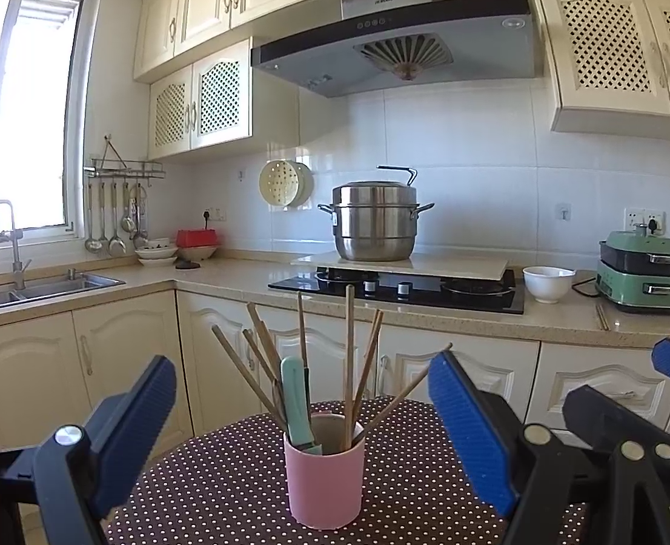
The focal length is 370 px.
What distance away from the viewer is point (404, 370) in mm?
920

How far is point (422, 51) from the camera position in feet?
3.422

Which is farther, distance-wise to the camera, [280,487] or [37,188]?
[37,188]

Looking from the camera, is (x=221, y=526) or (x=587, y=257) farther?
(x=587, y=257)

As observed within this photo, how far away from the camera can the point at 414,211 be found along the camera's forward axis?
116.7 centimetres

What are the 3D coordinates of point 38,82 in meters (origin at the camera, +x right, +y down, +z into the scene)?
(-1.416, -0.918, 1.190)

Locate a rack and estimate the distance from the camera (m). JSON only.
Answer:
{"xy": [128, 174], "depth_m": 1.639}

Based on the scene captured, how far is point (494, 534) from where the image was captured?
29.9cm

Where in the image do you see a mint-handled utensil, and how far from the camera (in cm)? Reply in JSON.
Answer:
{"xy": [296, 403], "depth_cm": 34.2}

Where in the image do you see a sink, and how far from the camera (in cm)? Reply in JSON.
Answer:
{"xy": [8, 293], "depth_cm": 104.4}

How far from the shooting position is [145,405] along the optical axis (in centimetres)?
9.0

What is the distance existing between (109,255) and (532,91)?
1.993m

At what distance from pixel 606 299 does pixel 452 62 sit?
92.6 centimetres

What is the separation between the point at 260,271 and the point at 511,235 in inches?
39.21

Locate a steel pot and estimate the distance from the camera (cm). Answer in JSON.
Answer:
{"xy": [374, 221], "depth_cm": 113.7}

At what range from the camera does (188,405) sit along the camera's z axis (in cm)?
140.6

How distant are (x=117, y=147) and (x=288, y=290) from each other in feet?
4.093

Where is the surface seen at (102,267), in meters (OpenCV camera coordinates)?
(-1.109, -0.018, 1.529)

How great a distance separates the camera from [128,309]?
1.147m

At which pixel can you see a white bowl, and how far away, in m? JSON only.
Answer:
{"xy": [547, 283], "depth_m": 0.868}

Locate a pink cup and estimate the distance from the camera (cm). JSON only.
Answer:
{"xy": [325, 479], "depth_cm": 32.1}

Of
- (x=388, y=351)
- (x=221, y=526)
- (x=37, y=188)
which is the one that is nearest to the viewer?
(x=221, y=526)

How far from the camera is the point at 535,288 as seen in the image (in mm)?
901
